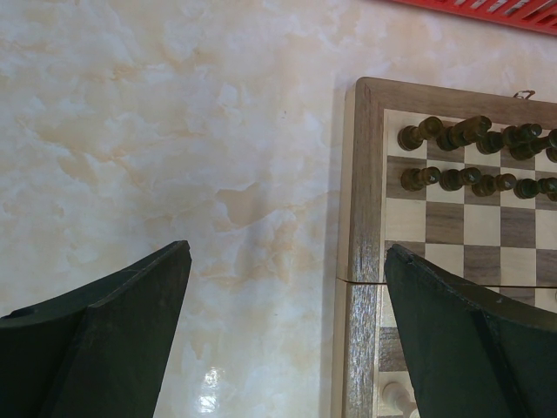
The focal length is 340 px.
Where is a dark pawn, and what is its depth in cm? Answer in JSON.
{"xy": [414, 178], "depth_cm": 22.6}
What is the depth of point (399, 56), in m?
0.271
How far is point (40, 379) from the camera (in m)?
0.063
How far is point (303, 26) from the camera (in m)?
0.258
